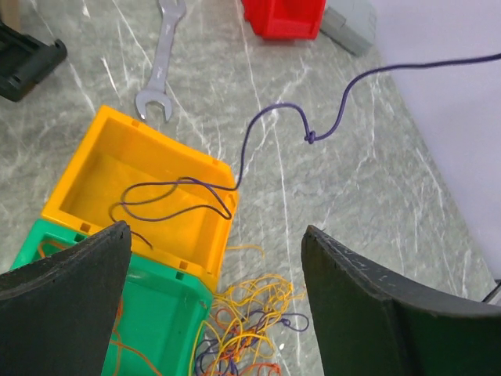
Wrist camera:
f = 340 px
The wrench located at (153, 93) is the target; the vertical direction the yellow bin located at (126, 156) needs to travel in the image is up.
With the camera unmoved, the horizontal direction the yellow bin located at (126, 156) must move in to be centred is right.
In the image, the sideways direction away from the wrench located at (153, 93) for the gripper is right.
